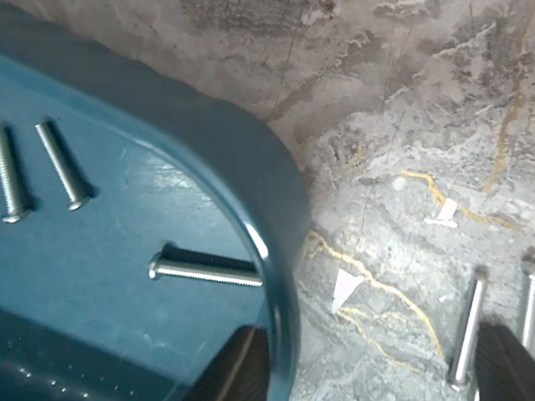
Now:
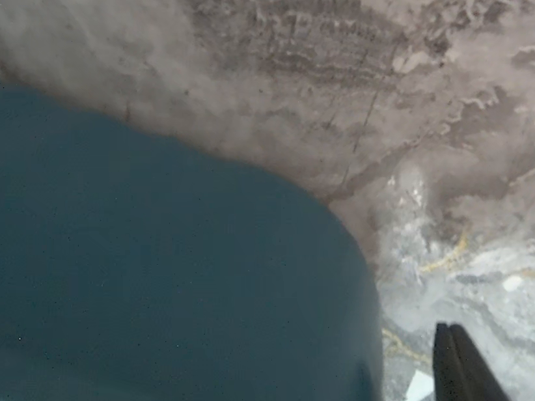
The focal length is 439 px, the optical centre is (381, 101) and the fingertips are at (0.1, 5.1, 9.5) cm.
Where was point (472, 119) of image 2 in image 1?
[355, 54]
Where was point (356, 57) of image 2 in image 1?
[278, 16]
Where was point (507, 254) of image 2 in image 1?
[392, 159]
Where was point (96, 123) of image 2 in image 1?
[118, 66]
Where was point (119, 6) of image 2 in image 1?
out of view
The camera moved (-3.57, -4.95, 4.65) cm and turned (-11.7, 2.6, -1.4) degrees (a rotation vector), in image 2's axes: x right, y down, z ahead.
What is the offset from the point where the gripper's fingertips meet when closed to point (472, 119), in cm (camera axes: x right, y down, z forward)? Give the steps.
Match in image 1: (355, 54)
Lens distortion: small
With the camera's turn undone = (355, 54) rotated by (11.7, -2.6, 1.4) degrees = (336, -41)
Parallax in y = -41 - 119 = -160 px
Pixels from centre = -41 - 101 = -142 px
Depth = (focal length × move down - pixels from centre × move ahead) / parallax = (439 × (-4.95) - (-142) × 4.65) / (-160) = (-2173.05 - (-660.3)) / (-160) = -1512.75 / (-160) = 9.5 cm
Right of the camera = (x - centre x) × depth / focal length = (472 - 381) × 9.5 / 439 = 2.0 cm
Down from the camera = (y - centre y) × depth / focal length = (119 - 101) × 9.5 / 439 = 0.4 cm
From the fingertips = (right, down, depth) - fingertips = (2.0, 0.4, 9.5) - (0.1, 5.1, 9.5) = (1.9, -4.7, 0.0) cm
Would closing now pinch that exact spot? no
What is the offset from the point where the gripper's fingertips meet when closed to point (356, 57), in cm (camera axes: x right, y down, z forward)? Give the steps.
Match in image 1: (278, 16)
Lens distortion: small
With the camera's turn undone = (278, 16) rotated by (11.7, -2.6, 1.4) degrees = (253, -87)
Parallax in y = -87 - 57 = -144 px
Pixels from centre = -87 - 101 = -188 px
Depth = (focal length × move down - pixels from centre × move ahead) / parallax = (439 × (-4.95) - (-188) × 4.65) / (-144) = (-2173.05 - (-874.2)) / (-144) = -1298.85 / (-144) = 9.0 cm
Right of the camera = (x - centre x) × depth / focal length = (356 - 381) × 9.0 / 439 = -0.5 cm
Down from the camera = (y - centre y) × depth / focal length = (57 - 101) × 9.0 / 439 = -0.9 cm
From the fingertips = (right, down, depth) - fingertips = (-0.5, -0.9, 9.0) - (0.1, 5.1, 9.5) = (-0.6, -6.0, -0.5) cm
Would closing now pinch that exact spot? no
